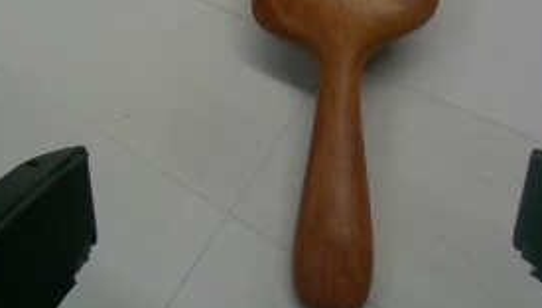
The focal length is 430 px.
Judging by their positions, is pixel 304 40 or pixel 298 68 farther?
pixel 298 68

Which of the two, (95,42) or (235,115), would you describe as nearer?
(235,115)

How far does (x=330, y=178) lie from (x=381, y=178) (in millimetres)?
32

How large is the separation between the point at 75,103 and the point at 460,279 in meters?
0.20

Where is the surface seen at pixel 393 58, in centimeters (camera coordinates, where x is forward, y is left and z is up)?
(20.5, -5.8, 4.6)

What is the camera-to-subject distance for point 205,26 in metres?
0.23

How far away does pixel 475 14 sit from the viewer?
207 mm

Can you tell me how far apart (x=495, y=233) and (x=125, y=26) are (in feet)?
0.69

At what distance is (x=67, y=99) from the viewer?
225mm

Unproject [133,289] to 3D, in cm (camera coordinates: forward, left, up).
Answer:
(18.3, 5.9, -5.8)

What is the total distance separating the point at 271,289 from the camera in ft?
0.57

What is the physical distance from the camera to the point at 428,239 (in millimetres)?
172

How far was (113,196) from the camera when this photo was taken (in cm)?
20.0

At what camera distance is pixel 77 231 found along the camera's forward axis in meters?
0.08

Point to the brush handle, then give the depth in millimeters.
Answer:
[334, 200], 160 millimeters

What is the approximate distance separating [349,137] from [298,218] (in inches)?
1.46

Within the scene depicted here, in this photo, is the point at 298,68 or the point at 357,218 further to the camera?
the point at 298,68

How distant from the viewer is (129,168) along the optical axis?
20.4 cm
